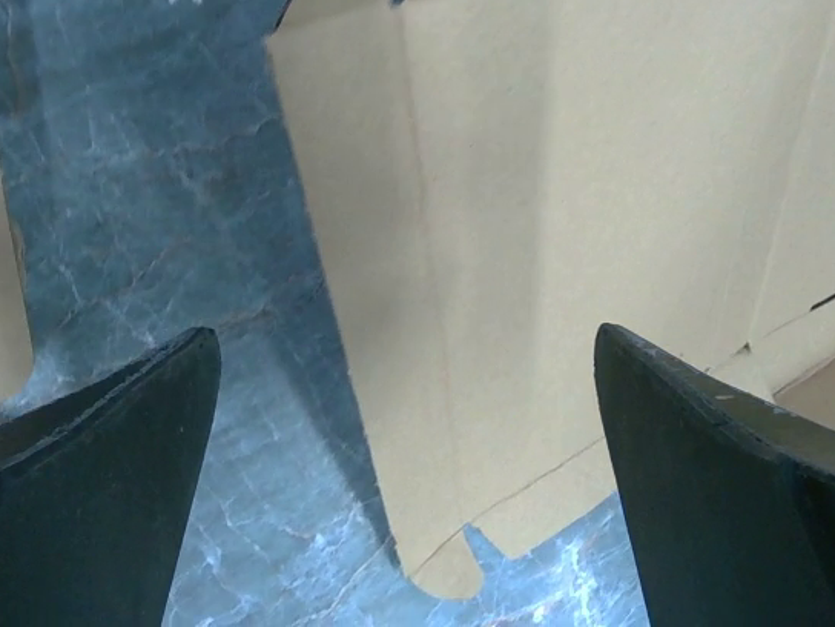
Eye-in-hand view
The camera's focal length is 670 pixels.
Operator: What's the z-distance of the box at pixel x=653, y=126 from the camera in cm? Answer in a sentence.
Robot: Looking through the camera, the box at pixel x=653, y=126 is about 20.1 centimeters away.
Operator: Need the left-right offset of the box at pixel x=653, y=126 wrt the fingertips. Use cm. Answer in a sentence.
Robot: The off-center distance of the box at pixel x=653, y=126 from the gripper centerline is 7.5 centimeters right.
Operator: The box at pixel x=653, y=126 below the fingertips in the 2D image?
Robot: No.
